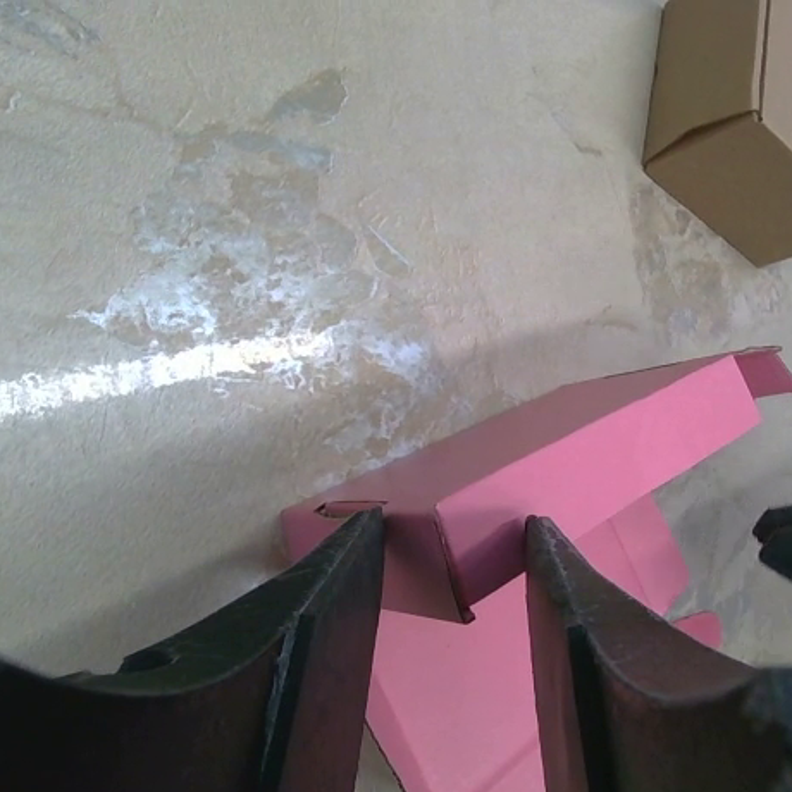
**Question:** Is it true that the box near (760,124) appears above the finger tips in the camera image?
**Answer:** Yes.

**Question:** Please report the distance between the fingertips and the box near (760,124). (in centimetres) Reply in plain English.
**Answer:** Measured from the fingertips, the box near (760,124) is 23.4 cm away.

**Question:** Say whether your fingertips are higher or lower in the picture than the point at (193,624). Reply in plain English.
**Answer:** In the picture, the fingertips appear higher than the point at (193,624).

